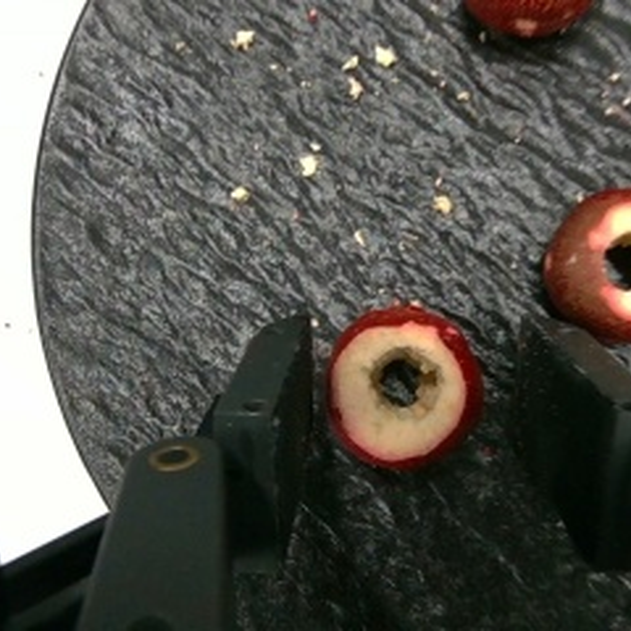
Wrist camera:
The red fruit near [403, 372] is roughly 0.027 m across.
In this image, the depth of the red fruit near [403, 372] is roughly 0.112 m.
